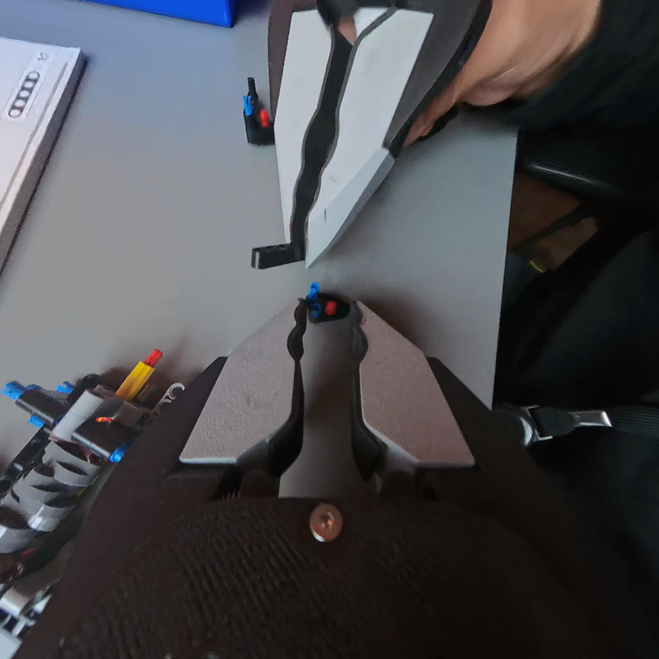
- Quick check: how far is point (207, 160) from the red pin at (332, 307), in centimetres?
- around 13.1 centimetres
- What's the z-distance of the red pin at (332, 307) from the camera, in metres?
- around 0.147 metres
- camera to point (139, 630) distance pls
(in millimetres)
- around 39 millimetres
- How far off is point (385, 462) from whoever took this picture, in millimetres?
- around 68 millimetres
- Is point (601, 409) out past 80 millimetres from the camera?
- yes
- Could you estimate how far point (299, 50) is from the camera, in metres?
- around 0.120 metres
